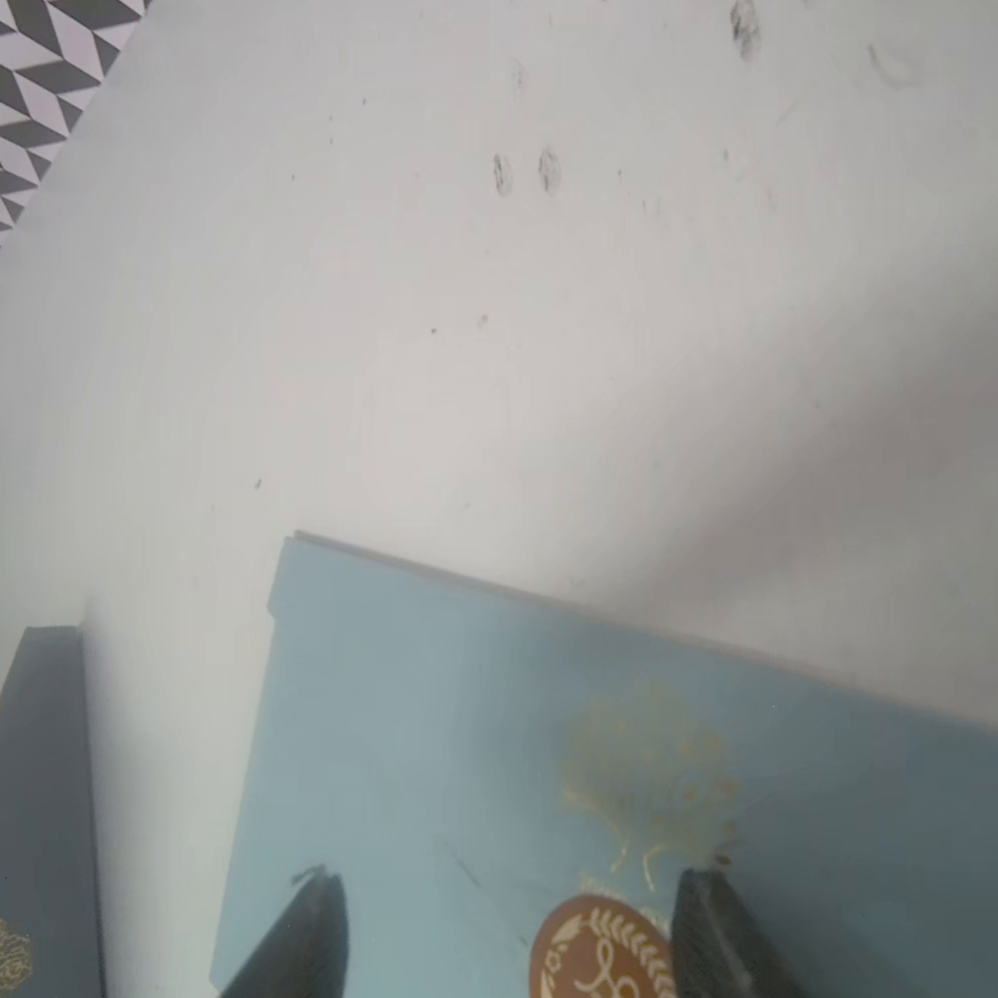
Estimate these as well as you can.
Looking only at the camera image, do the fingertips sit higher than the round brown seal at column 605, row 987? Yes.
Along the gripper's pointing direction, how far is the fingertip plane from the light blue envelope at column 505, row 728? 1.1 in.
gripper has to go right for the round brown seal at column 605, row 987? Yes.
